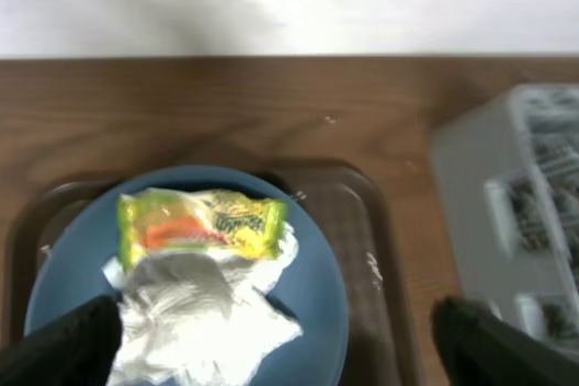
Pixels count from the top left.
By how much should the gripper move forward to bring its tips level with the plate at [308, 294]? approx. 14.5 cm
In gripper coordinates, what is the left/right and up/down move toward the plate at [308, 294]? right by 2.6 cm, then down by 12.6 cm
